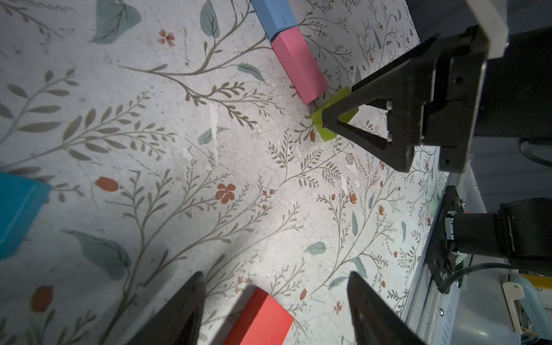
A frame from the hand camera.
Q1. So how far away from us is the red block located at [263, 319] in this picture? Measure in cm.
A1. 11.9 centimetres, roughly.

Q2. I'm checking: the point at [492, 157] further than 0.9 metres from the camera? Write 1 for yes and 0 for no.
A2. 0

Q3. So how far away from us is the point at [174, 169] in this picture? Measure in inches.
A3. I'd say 4.6 inches.

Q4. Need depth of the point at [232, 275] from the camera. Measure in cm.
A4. 12.7 centimetres.

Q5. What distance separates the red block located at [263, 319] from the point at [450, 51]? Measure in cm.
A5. ~18.5 centimetres

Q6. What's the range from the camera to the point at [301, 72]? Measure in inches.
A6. 6.9 inches or so.

